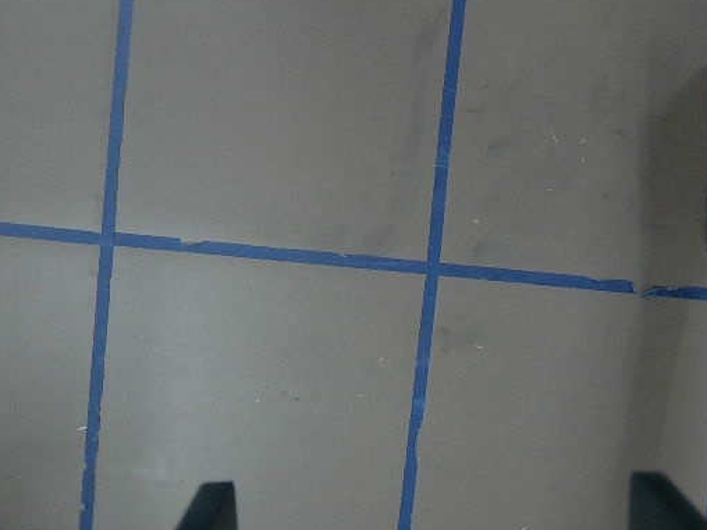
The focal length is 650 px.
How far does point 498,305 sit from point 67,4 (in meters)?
0.384

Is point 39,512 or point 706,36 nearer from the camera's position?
point 706,36

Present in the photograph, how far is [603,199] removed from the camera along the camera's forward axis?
472mm

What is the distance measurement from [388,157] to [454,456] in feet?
0.760

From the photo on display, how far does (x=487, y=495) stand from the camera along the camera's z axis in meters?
0.492

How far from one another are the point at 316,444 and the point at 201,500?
0.366m

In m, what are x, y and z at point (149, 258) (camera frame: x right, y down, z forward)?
(-0.151, -0.005, 0.486)

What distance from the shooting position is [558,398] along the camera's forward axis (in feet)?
1.591

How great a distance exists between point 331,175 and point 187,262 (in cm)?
12.5

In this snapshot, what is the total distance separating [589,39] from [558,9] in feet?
0.103

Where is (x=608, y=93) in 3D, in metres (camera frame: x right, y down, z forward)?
(0.187, -0.126, 0.465)

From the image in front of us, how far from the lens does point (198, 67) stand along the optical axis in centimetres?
47.3

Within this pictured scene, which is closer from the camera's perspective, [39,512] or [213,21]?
[213,21]

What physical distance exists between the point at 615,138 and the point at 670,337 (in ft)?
0.509

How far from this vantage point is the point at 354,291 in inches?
19.02

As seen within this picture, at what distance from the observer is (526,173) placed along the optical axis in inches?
18.59

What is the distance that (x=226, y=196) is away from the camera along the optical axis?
48.0 cm

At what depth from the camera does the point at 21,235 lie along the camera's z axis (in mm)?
488

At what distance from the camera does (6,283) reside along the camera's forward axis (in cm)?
49.1

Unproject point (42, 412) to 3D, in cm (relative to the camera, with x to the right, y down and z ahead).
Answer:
(-23.5, 11.2, 49.8)
